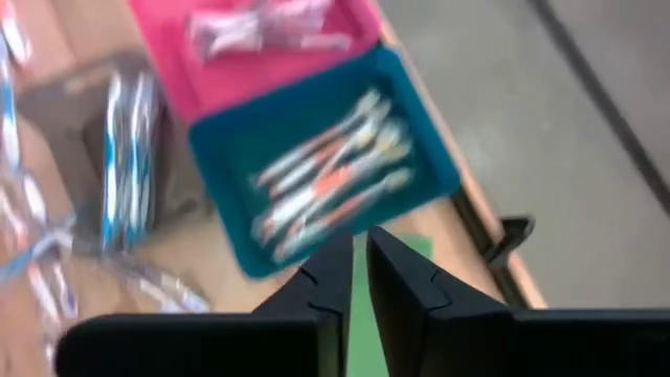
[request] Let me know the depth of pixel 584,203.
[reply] around 131.8 centimeters
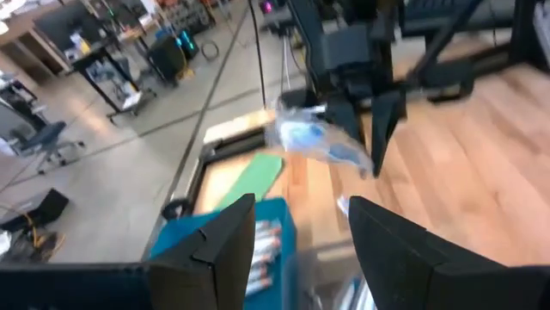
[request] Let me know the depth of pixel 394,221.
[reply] around 8.1 centimeters
